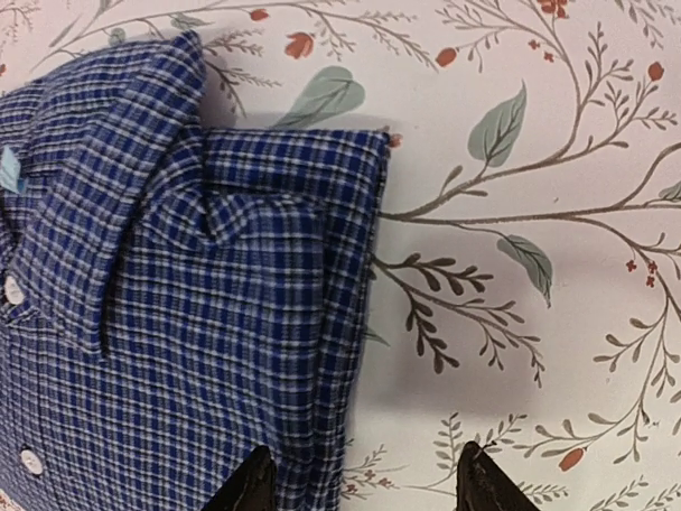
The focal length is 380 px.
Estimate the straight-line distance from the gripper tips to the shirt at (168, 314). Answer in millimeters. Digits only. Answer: 71
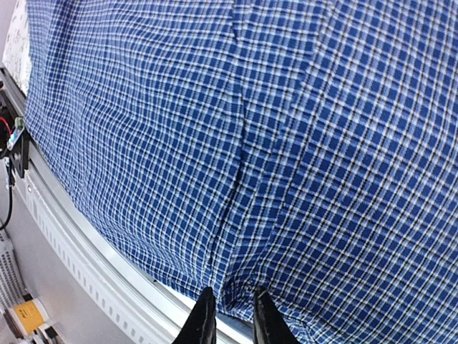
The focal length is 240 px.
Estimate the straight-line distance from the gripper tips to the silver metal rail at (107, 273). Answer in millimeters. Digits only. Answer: 150
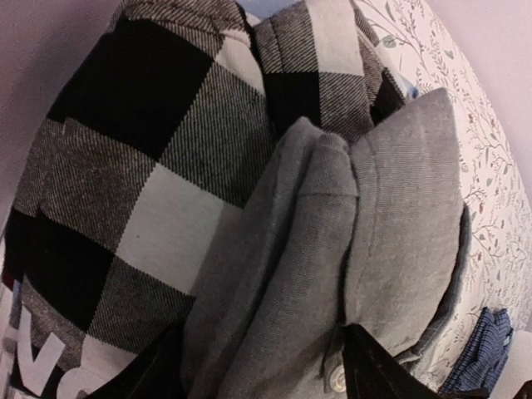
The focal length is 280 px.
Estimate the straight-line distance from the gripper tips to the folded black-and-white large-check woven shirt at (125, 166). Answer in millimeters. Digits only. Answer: 75
